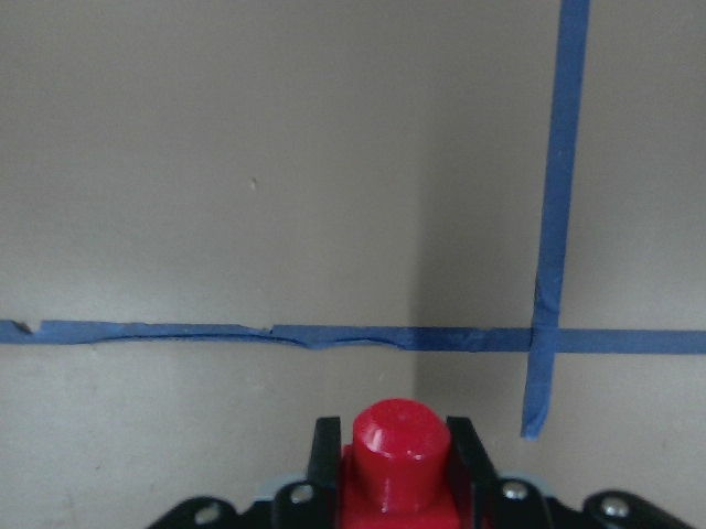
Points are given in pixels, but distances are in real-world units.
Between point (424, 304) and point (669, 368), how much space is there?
0.104 m

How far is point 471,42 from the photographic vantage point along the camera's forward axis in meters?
0.179

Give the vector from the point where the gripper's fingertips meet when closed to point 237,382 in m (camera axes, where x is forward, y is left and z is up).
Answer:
(0.045, 0.059, 0.010)

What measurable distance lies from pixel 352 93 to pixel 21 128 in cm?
12.0

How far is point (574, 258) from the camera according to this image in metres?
0.196

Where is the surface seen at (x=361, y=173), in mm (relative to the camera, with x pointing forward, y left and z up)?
(188, -2, 33)

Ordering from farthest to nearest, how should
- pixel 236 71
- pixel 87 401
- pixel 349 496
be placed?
pixel 87 401 > pixel 236 71 > pixel 349 496

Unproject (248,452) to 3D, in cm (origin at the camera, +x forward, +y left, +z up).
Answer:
(21.2, 4.4, -7.8)

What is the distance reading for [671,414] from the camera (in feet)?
0.692

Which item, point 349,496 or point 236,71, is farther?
point 236,71

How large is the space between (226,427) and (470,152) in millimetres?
145

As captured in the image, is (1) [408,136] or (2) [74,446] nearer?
(1) [408,136]

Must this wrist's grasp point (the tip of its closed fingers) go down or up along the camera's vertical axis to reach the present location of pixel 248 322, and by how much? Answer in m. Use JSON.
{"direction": "up", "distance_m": 0.035}

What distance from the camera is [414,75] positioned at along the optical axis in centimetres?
18.1

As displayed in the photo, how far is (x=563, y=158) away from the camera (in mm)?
188

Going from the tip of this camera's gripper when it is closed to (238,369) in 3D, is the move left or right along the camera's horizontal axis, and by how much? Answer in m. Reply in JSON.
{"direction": "left", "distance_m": 0.058}

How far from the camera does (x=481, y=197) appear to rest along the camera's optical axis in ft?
0.625

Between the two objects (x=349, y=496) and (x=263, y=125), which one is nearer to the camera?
(x=349, y=496)

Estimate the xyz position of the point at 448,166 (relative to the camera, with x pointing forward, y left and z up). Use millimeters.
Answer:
(188, -34, 36)

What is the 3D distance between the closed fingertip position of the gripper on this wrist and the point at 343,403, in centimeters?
5.1

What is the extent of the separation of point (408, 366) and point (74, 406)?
0.136 meters

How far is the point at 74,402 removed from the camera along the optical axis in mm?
207

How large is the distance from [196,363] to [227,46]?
11.9 cm

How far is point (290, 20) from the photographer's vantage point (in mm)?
177

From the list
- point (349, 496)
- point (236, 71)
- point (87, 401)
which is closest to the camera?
point (349, 496)

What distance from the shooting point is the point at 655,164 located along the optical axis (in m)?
0.189

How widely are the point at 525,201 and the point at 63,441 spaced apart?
0.683 feet
